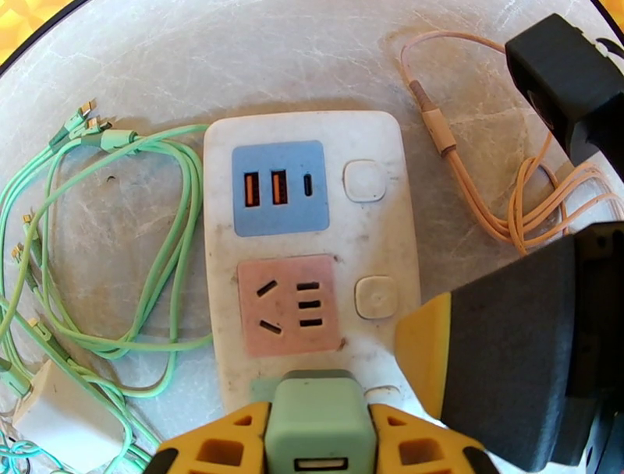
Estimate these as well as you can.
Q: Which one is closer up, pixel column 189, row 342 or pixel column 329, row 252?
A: pixel column 329, row 252
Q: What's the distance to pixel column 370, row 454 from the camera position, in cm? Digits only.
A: 6.3
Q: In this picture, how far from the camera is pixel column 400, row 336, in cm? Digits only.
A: 10.8
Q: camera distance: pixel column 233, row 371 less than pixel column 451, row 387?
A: no
